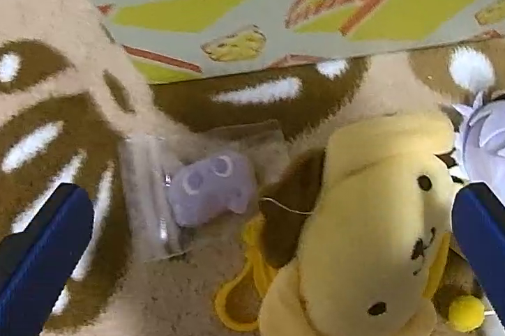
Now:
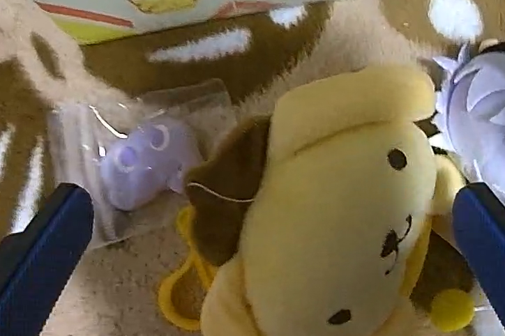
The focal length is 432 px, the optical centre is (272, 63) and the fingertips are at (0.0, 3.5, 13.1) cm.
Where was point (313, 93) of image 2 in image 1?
[359, 130]
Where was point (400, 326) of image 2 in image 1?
[422, 325]
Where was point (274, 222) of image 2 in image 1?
[326, 231]
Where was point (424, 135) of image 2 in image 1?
[445, 166]
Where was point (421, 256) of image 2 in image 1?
[441, 264]
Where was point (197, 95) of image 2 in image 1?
[255, 132]
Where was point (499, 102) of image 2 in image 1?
out of view
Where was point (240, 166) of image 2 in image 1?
[302, 186]
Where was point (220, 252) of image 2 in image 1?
[281, 256]
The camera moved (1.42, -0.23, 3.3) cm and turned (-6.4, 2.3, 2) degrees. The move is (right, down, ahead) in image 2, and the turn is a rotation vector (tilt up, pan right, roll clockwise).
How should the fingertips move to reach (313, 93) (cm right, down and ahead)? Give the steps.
Match in image 1: (359, 130)
Lens distortion: small
Corrected for the turn = (359, 130) rotated by (6.4, -2.3, -2) degrees = (342, 78)
Parallax in x = 342 - 313 = 29 px
Pixels from centre = 342 - 272 = 70 px
Depth = (focal length * move right - pixels from centre * move ahead) / parallax = (432 * 1.42 - 70 * 3.3) / 29 = (613.44 - 231) / 29 = 382.44 / 29 = 13.2 cm
Right of the camera = (x - centre x) * depth / focal length = (313 - 272) * 13.2 / 432 = 1.3 cm
Down from the camera = (y - centre y) * depth / focal length = (93 - 63) * 13.2 / 432 = 0.9 cm
Offset = (right, down, depth) - fingertips = (1.3, 0.9, 13.2) - (0.0, 3.5, 13.1) = (1.3, -2.6, 0.1) cm
Would closing now pinch that exact spot? no
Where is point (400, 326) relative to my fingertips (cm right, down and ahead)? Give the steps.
Match in image 1: (422, 325)
Lens distortion: too large to triangulate
Depth by eye ≈ 11.4 cm
Right of the camera ≈ 4.1 cm
Down from the camera ≈ 8.4 cm
Offset = (right, down, depth) - fingertips = (4.1, 8.4, 11.4) - (0.0, 3.5, 13.1) = (4.1, 4.9, -1.7) cm
Would closing now pinch that exact spot? no
